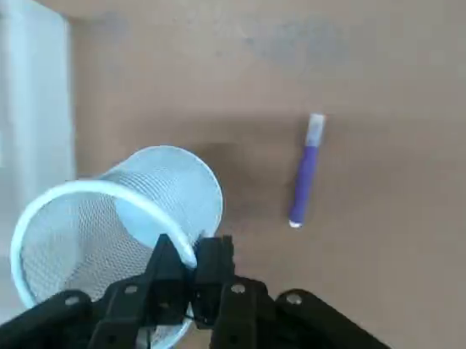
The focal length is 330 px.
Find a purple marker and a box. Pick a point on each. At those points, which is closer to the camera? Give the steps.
Purple marker: at (307, 177), depth ≈ 36.1 cm
Box: at (37, 96), depth ≈ 29.6 cm
Comparison: 29.6 < 36.1
Closer: box
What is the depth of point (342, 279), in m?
0.393
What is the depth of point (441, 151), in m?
0.352
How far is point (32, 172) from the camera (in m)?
0.293
